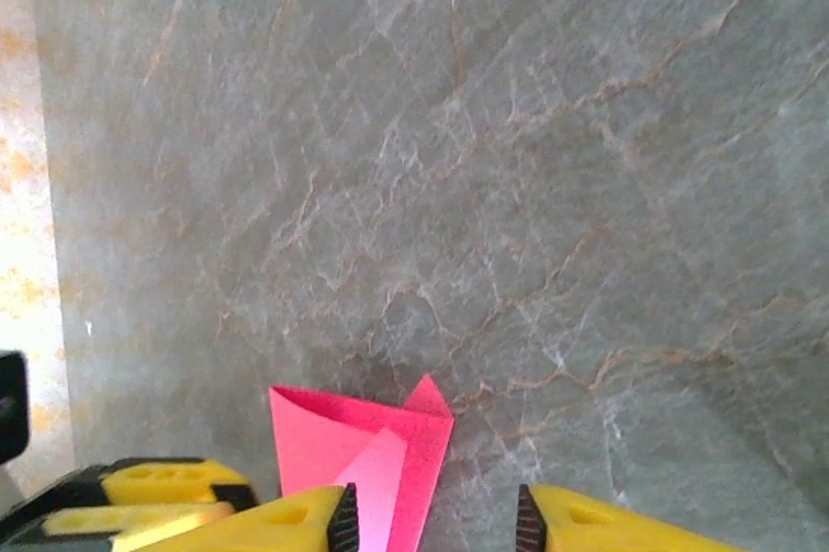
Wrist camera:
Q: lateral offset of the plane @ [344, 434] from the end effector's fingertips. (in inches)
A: The horizontal offset in the image from the tool tip to the plane @ [344, 434] is 1.1 inches to the left.
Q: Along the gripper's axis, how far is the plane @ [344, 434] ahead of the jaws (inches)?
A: The axial distance from the jaws to the plane @ [344, 434] is 2.8 inches.
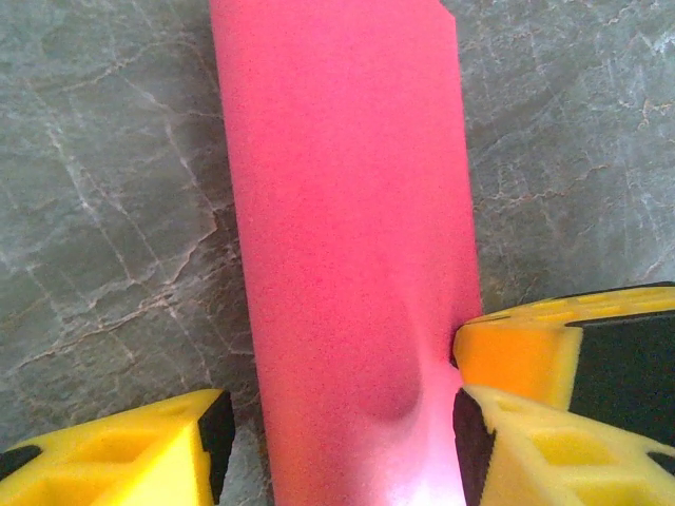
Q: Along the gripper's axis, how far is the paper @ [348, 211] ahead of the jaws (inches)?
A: The axial distance from the jaws to the paper @ [348, 211] is 0.7 inches.
